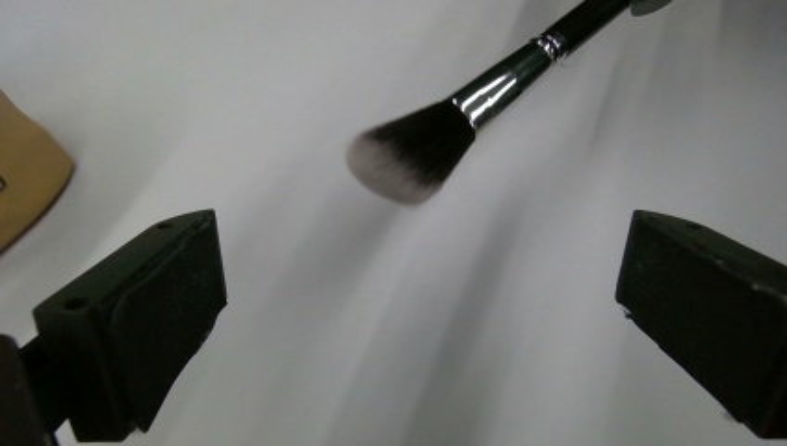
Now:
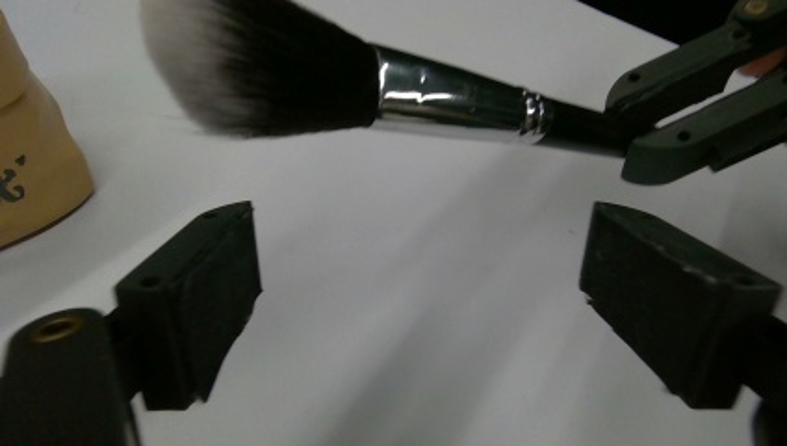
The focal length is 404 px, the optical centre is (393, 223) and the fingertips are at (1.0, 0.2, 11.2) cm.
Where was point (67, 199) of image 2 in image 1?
[50, 183]
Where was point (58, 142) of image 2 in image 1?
[18, 125]
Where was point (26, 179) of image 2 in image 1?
[2, 167]
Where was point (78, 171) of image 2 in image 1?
[50, 148]
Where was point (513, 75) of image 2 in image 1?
out of view
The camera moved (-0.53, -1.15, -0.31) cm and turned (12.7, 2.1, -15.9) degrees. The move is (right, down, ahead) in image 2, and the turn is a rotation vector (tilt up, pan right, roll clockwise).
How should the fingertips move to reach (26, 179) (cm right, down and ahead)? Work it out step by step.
Same point in image 1: (2, 167)
Lens distortion: small
Without the rotation = (2, 167) rotated by (-12.7, -2.1, 15.9) degrees = (6, 148)
Shift in y = 148 − 179 = -31 px
Pixels from centre = 148 − 223 = -75 px
Depth = (focal length × move down − pixels from centre × move ahead) / shift = (404 × (-1.15) − (-75) × (-0.31)) / (-31) = (-464.6 − 23.25) / (-31) = -487.85 / (-31) = 15.7 cm
Right of the camera = (x − centre x) × depth / focal length = (26 − 393) × 15.7 / 404 = -14.3 cm
Down from the camera = (y − centre y) × depth / focal length = (179 − 223) × 15.7 / 404 = -1.7 cm
From the fingertips = (right, down, depth) − fingertips = (-14.3, -1.7, 15.7) − (1.0, 0.2, 11.2) = (-15.3, -1.9, 4.5) cm
Between the fingers? no
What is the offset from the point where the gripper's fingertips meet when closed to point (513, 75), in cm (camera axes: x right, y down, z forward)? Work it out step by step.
Same point in image 1: out of view, so can't triangulate
Depth by eye ≈ 30.3 cm
Right of the camera = (x − centre x) × depth / focal length = (513 − 393) × 30.3 / 404 = 9.0 cm
Down from the camera = (y − centre y) × depth / focal length = (75 − 223) × 30.3 / 404 = -11.1 cm
From the fingertips = (right, down, depth) − fingertips = (9.0, -11.1, 30.3) − (1.0, 0.2, 11.2) = (8.0, -11.3, 19.1) cm
Between the fingers? no
